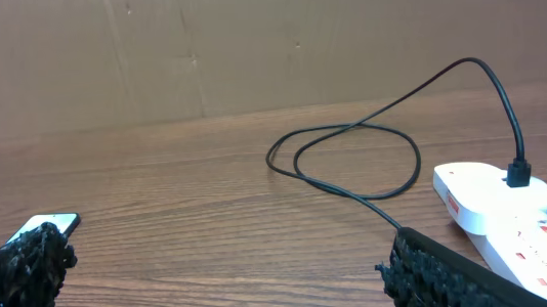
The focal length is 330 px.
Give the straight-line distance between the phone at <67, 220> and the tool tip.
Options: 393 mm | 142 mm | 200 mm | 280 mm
393 mm
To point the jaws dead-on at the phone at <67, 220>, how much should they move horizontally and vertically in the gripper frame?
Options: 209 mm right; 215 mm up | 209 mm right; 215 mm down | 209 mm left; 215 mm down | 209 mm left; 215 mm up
209 mm left; 215 mm down
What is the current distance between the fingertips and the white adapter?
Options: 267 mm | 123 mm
267 mm
